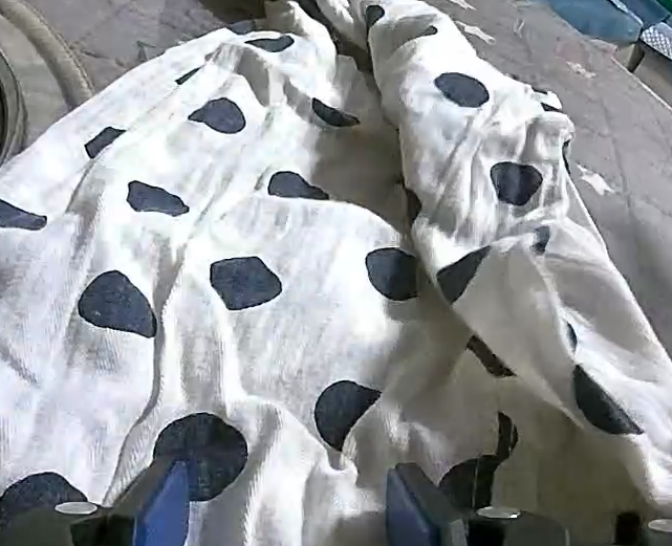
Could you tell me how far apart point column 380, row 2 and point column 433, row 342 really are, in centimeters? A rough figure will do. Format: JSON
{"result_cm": 19}

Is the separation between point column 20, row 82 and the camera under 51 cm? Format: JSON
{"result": true}

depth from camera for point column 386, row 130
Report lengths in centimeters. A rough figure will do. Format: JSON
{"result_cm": 30}

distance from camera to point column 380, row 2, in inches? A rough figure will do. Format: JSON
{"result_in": 13}

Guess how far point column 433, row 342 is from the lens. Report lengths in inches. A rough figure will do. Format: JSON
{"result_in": 8}

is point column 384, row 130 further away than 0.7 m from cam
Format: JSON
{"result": false}

